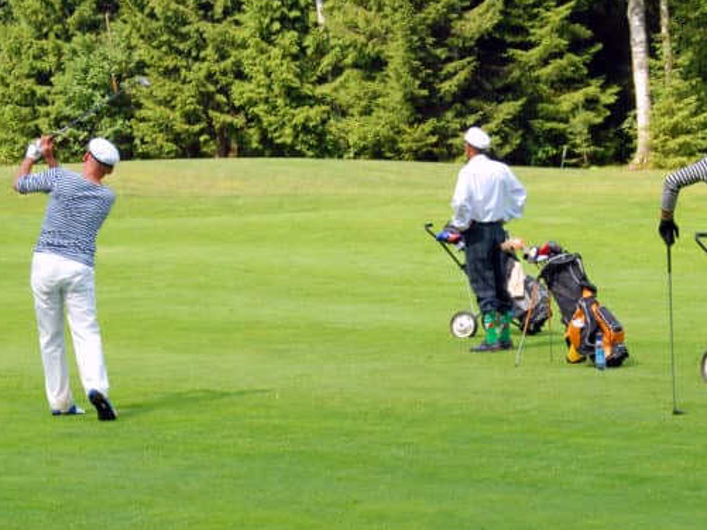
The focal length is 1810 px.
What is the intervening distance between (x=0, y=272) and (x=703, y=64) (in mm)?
38100

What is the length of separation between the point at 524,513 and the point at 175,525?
1785mm

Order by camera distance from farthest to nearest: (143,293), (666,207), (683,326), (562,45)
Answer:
(562,45), (143,293), (683,326), (666,207)

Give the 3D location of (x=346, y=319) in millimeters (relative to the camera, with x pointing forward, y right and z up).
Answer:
(20544, -80, -616)

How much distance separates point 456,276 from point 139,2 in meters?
48.0

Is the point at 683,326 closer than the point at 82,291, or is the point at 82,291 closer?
the point at 82,291

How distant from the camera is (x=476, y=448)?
1146 centimetres

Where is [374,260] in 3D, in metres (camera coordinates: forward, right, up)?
(28.53, 0.33, 0.08)

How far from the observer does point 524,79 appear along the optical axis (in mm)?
62082

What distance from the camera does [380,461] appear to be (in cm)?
1097

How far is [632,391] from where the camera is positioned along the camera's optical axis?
1426cm

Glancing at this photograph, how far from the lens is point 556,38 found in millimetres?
61930

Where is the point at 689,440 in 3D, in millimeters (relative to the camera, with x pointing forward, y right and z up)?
(11686, 2167, -1133)

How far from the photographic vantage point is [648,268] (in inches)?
1072

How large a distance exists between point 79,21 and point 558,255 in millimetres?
59494

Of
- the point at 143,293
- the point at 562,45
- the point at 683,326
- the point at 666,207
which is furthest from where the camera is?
the point at 562,45

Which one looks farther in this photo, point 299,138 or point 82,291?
point 299,138

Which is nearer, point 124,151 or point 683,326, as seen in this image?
point 683,326

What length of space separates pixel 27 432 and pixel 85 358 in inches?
36.2

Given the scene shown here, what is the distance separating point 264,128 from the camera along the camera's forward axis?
2580 inches

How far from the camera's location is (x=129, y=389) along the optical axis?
1491 centimetres

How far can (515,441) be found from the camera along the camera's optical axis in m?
11.7

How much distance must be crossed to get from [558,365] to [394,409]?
3342 mm
